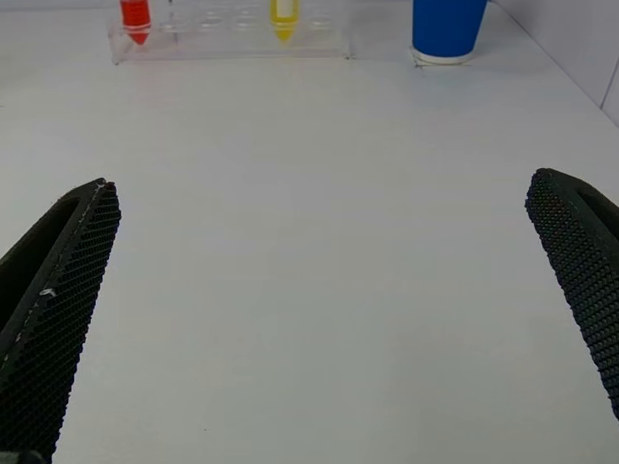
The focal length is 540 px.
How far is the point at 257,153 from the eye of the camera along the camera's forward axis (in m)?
0.400

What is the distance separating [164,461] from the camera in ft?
0.722

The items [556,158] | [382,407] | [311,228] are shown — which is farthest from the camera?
[556,158]

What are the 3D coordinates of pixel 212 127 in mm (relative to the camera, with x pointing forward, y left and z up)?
(427, 78, 84)

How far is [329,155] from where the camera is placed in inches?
15.67

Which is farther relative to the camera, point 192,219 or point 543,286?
point 192,219

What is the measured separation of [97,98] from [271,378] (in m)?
0.330

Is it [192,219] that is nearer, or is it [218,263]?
[218,263]

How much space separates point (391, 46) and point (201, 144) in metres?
0.253

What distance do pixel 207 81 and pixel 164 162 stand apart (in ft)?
0.446

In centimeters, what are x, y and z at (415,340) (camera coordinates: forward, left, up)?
(27.0, -5.1, -5.3)

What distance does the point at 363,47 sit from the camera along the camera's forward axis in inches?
21.81

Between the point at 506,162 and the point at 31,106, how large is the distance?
1.283 feet

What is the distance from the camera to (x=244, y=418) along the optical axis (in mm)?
236

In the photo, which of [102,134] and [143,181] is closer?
[143,181]

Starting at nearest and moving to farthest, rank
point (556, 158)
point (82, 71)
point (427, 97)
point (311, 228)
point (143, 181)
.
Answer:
point (311, 228) → point (143, 181) → point (556, 158) → point (427, 97) → point (82, 71)

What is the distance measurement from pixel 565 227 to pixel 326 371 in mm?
164

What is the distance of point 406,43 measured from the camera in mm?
561

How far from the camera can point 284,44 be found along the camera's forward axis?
1.758ft

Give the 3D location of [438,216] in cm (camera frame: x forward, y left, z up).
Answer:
(34.4, -8.0, 1.0)

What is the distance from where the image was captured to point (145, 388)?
24.7 centimetres

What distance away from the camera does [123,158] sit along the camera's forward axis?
393 millimetres

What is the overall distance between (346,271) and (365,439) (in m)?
0.100
